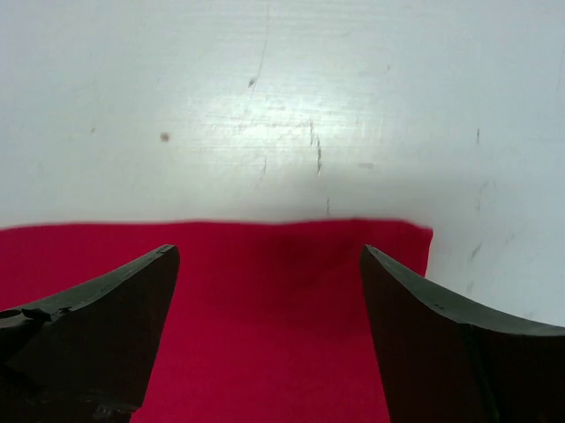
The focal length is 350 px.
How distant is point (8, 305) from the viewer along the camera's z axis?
0.922 ft

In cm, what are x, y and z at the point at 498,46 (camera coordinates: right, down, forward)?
(13.7, -10.9, 21.7)

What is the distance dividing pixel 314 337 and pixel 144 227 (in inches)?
6.01

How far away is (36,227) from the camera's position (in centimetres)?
26.9

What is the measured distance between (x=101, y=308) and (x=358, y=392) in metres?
0.230

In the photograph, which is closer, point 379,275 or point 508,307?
point 379,275

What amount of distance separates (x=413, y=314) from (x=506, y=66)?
0.207 metres

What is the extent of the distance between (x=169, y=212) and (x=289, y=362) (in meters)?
0.144

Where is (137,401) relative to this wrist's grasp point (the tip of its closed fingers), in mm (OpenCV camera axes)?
(-41, 43, -39)

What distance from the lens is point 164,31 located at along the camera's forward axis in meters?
0.236

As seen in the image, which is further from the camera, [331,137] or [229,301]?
[229,301]

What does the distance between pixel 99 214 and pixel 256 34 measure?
175 mm

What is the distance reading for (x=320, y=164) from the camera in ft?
0.788

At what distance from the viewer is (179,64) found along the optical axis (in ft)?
0.782

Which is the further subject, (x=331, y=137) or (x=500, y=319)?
(x=331, y=137)

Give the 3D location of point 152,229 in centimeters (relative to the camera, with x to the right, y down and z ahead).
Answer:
(-9.8, 1.0, 26.0)

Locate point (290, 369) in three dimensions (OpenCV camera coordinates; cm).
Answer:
(0.5, 11.6, 26.1)

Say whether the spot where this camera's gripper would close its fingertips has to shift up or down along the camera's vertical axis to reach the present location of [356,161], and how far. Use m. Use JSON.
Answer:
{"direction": "up", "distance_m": 0.054}

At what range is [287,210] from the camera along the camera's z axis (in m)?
0.247

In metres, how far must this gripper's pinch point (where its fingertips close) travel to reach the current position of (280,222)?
0.101

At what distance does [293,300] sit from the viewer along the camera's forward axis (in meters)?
0.257

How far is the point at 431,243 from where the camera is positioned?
0.791 ft

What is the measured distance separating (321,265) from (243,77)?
0.143 metres

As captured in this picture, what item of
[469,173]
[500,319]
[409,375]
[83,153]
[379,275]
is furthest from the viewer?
[83,153]

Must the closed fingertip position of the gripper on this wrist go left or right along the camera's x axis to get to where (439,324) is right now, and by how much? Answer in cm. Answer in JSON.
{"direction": "right", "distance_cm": 4.1}

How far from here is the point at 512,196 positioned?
231mm

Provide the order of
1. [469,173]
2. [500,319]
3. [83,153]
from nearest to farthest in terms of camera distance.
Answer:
[500,319] < [469,173] < [83,153]
